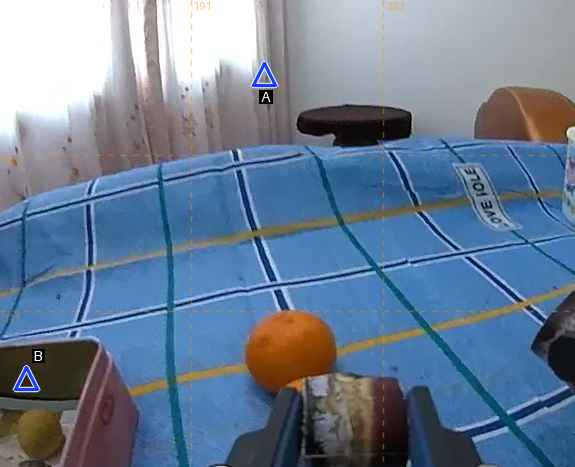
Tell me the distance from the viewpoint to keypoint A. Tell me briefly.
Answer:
2.154 m, roughly.
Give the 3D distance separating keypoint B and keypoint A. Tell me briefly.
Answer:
Close to 2.185 m.
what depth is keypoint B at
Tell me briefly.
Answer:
Close to 0.191 m.
